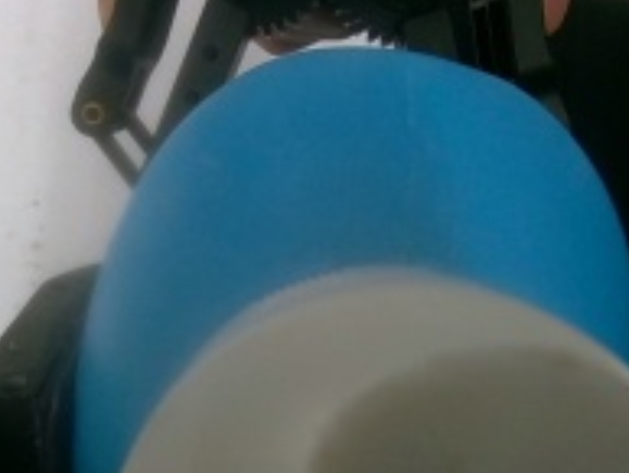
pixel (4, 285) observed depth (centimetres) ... 36.0
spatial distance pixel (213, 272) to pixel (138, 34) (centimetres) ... 9.6
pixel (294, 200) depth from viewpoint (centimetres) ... 7.1
